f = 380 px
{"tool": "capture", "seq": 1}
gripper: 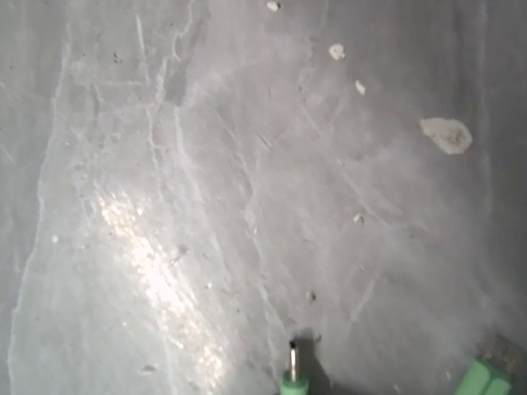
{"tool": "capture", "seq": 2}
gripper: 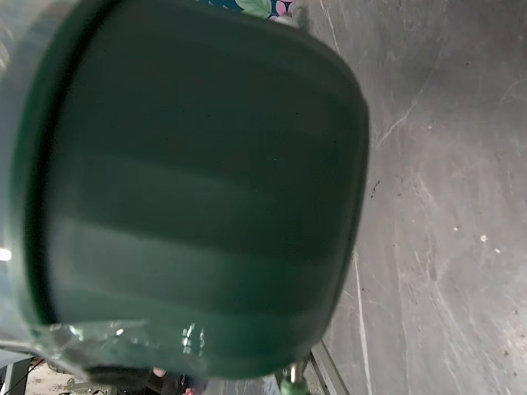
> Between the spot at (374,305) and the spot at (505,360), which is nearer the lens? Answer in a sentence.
It looks like the spot at (505,360) is nearer.
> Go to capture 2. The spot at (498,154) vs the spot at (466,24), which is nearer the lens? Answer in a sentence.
The spot at (498,154) is closer.
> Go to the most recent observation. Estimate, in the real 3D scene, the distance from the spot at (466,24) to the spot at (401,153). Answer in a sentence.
They're about 9.4 cm apart.
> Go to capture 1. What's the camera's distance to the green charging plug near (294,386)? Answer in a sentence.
The camera is 8.8 cm from the green charging plug near (294,386).
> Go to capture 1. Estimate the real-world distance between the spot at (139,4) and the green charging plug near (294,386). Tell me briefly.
Just about 10.0 cm.
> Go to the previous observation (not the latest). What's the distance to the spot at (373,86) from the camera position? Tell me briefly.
Close to 9.4 cm.
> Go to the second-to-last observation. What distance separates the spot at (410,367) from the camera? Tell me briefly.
Roughly 8.8 cm from the viewpoint.
